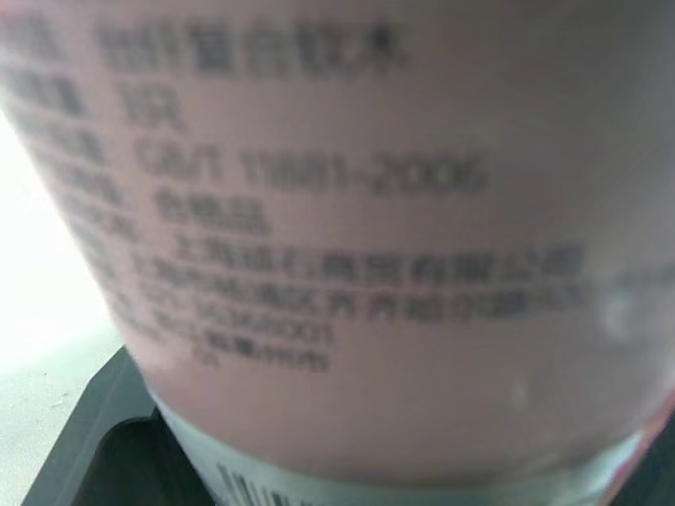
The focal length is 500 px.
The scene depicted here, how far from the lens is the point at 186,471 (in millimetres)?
63

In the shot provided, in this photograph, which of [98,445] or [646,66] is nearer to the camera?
[646,66]

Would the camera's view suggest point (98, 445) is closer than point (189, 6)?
No

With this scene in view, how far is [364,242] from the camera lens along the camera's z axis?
0.039 m

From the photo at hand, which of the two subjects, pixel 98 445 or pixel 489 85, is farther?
pixel 98 445

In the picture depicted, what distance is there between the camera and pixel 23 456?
0.318ft

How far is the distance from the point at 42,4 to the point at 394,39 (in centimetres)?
2.7

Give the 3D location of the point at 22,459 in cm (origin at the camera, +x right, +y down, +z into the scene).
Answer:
(-6.3, 4.1, 9.6)

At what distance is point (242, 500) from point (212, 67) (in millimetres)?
48

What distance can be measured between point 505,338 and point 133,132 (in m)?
0.036

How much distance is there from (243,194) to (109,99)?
1.3 centimetres

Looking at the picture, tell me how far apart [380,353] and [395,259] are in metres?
0.010

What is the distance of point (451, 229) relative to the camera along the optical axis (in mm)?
38

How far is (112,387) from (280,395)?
0.084 feet

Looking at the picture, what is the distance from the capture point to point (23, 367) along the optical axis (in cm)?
11.5

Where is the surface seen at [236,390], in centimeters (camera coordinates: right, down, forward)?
(-1.1, 1.5, 5.2)

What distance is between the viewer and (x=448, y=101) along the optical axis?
3.4 cm

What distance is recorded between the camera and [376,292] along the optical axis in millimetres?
42

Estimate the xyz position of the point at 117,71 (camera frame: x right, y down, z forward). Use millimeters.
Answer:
(-17, -14, 38)

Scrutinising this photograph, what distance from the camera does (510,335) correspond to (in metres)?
0.043

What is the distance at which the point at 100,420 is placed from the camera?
0.191 feet
